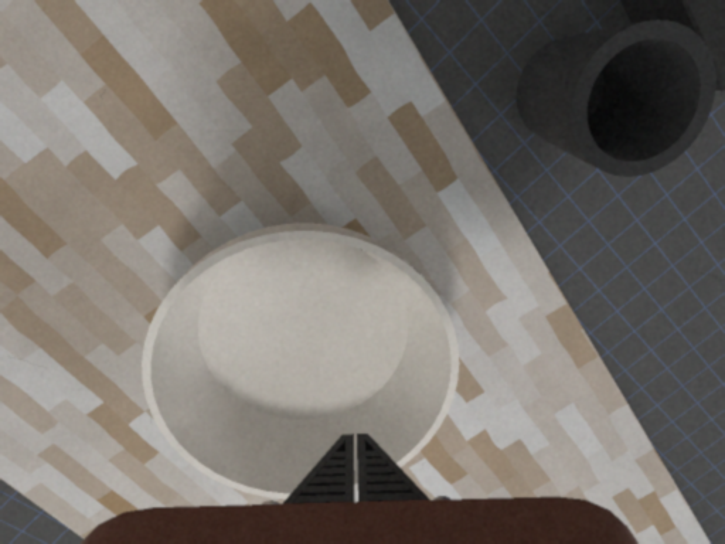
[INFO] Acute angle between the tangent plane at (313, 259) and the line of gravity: 90°
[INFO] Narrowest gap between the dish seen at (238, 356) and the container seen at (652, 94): 0.06 metres
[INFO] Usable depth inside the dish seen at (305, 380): 0.03 metres
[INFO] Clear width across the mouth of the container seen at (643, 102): 0.03 metres
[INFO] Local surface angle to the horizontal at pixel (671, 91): 87°
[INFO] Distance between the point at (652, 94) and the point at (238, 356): 0.17 metres
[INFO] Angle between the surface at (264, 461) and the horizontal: 76°
